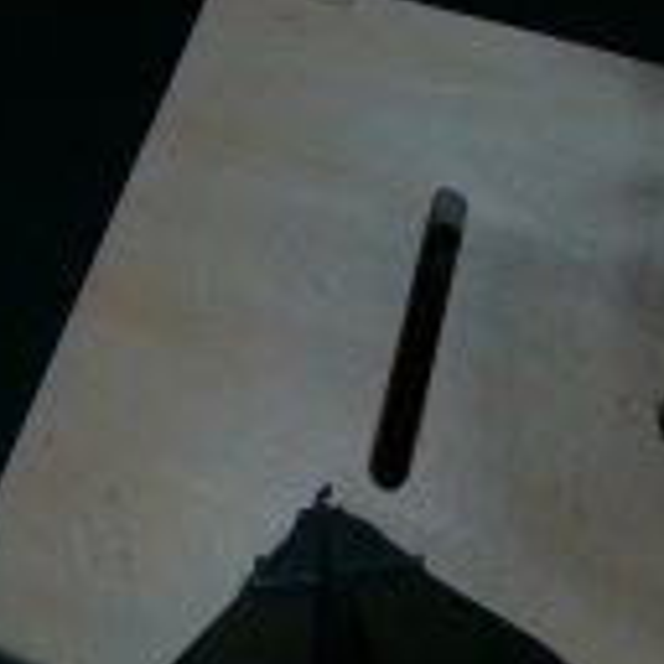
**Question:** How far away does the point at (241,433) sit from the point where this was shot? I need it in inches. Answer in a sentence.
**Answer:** It's about 6.3 inches away.

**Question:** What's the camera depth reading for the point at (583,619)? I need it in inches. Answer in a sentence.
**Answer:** It's roughly 5.7 inches from the lens.

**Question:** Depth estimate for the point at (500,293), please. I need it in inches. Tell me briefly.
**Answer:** Maybe 6.8 inches.

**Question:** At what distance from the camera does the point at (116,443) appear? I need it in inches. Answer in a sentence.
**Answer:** It's roughly 6.3 inches from the lens.

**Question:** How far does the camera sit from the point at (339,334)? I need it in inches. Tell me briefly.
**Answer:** About 6.7 inches from the camera.

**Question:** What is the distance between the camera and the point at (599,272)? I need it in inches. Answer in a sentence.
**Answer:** It's 6.9 inches away.

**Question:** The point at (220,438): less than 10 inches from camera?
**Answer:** yep

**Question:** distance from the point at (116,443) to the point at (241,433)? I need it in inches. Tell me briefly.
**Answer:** approx 1.0 inches

